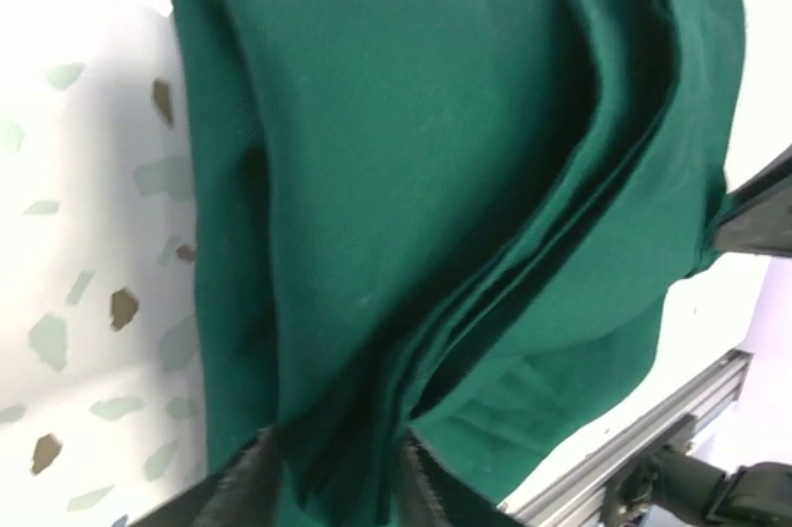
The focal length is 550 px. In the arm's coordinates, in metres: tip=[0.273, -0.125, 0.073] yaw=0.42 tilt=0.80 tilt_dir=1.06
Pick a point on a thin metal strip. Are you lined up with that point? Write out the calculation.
Thin metal strip: at (564, 510)
Spot straight below the gripper: (338, 433)
Offset right in the picture ≈ 0.295 m
Offset up in the picture ≈ -0.229 m
Picture right, in the arm's axes = (cos(yaw), sin(yaw)) = (cos(0.42), sin(0.42)) = (0.913, 0.408)
Picture up, in the arm's axes = (-sin(yaw), cos(yaw)) = (-0.408, 0.913)
Move = offset right · picture right + offset up · picture up = 0.295 · (0.913, 0.408) + (-0.229) · (-0.408, 0.913) = (0.363, -0.089) m
New position = tip + move = (0.273, -0.125) + (0.363, -0.089) = (0.636, -0.214) m
Distance to move = √(0.363² + (-0.089)²) = 0.374 m
Lined up (within 0.02 m)? 0.374 ≥ 0.02, so no
